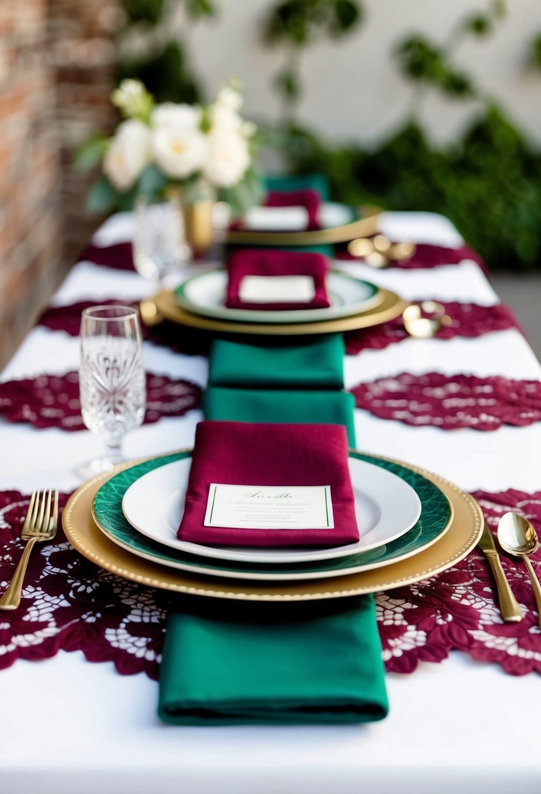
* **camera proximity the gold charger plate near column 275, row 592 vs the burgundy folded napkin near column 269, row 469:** The gold charger plate
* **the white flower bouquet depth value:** 2.10 m
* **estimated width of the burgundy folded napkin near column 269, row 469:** 0.14 m
